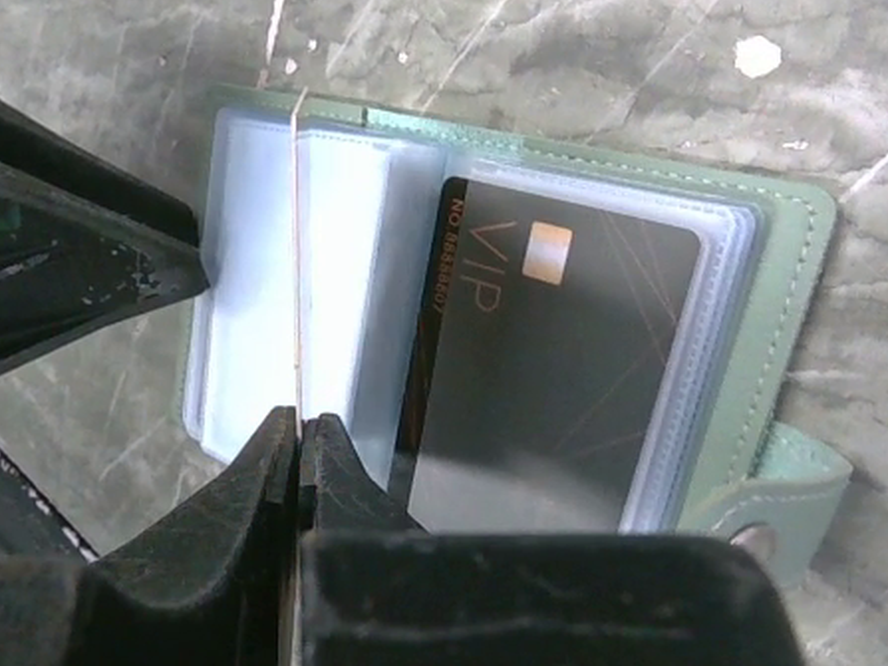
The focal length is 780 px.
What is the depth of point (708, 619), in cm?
3.2
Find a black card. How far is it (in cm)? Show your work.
Pixel: (553, 299)
Edge pixels: (413, 348), (657, 393)
Apparent span = √((657 - 413)² + (393 - 348)²) = 248 px
Physical span ≈ 5.5 cm
Depth = focal length · physical span / apparent span = 780 · 5.5 / 248 = 17.3 cm
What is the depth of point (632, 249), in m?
0.15
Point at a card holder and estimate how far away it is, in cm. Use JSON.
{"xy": [740, 488], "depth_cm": 13.5}
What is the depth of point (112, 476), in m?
0.29
